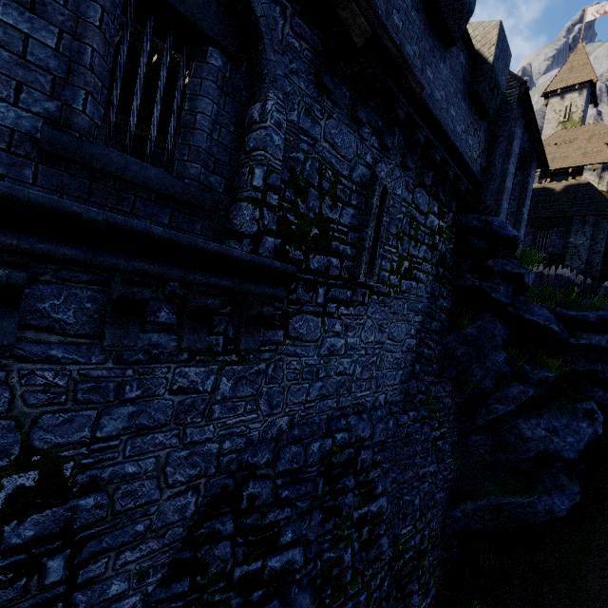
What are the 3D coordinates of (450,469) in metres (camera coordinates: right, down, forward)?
(5.14, 5.80, 10.64)

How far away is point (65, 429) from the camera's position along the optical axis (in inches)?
128

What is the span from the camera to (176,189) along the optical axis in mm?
3994

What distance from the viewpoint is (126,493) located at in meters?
3.80

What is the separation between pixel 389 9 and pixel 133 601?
10.1 metres

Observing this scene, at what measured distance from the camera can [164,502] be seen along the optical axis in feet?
13.7

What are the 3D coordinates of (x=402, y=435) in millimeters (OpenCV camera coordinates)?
(2749, 3679, 8500)

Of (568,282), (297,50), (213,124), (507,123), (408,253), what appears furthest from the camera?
(568,282)

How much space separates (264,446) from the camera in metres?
5.24

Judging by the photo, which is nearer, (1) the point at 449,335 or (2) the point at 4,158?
(2) the point at 4,158

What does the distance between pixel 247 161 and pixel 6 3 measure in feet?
8.65

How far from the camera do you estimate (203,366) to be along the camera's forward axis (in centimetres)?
430

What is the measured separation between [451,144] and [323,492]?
8905 mm

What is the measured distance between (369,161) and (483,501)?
1142cm

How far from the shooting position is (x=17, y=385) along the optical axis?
9.65ft

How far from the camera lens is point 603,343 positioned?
11656 mm

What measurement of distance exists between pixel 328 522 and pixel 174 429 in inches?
161

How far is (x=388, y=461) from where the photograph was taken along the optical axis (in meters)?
7.81

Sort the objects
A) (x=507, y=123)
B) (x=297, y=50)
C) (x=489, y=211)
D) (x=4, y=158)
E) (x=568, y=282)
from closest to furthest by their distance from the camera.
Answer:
(x=4, y=158) < (x=297, y=50) < (x=507, y=123) < (x=489, y=211) < (x=568, y=282)

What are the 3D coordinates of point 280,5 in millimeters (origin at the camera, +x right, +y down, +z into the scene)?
(-335, -4300, 4375)

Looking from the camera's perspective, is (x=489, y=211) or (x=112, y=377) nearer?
(x=112, y=377)

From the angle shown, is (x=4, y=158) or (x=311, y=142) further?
(x=311, y=142)

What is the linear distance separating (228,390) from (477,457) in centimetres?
1087
